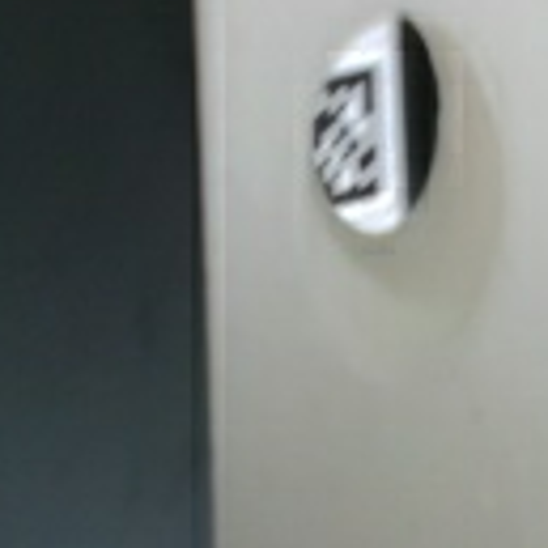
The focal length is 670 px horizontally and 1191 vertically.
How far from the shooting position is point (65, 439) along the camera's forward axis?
0.21m

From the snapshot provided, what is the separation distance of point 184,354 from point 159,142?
37mm

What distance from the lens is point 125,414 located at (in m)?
0.21

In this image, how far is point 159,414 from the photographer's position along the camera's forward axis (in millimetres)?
208

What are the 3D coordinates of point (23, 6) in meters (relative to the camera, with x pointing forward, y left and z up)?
(0.190, 0.068, 0.041)

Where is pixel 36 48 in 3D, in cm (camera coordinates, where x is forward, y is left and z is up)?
(19.2, 6.5, 3.5)

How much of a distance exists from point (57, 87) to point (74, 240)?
2.5 cm

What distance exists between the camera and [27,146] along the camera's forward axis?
0.20 m

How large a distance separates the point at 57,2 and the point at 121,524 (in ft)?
0.29

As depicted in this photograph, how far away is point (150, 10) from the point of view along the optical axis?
0.625ft

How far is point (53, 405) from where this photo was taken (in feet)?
0.68

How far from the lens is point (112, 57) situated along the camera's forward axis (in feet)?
0.63

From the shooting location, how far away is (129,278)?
20.1cm

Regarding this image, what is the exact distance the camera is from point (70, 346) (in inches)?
8.04

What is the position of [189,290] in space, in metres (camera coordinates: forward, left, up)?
(0.202, 0.025, -0.003)
